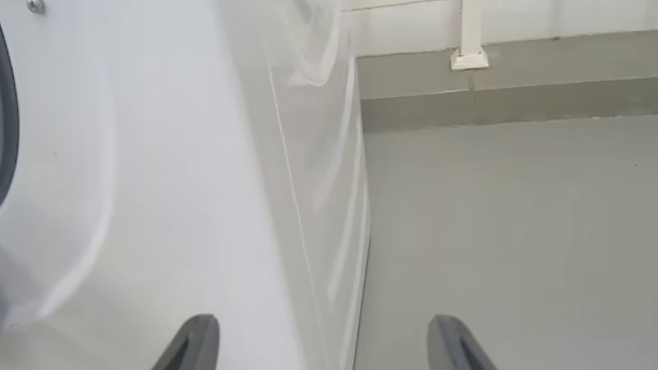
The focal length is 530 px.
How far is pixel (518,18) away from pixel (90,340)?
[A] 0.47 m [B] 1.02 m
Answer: [B] 1.02 m
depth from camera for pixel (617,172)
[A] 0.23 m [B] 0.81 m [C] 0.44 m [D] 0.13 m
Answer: [B] 0.81 m
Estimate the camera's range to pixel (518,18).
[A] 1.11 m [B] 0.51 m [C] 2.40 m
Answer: [A] 1.11 m
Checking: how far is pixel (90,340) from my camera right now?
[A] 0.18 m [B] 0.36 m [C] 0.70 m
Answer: [B] 0.36 m
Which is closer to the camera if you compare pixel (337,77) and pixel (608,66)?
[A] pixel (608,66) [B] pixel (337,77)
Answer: [B] pixel (337,77)
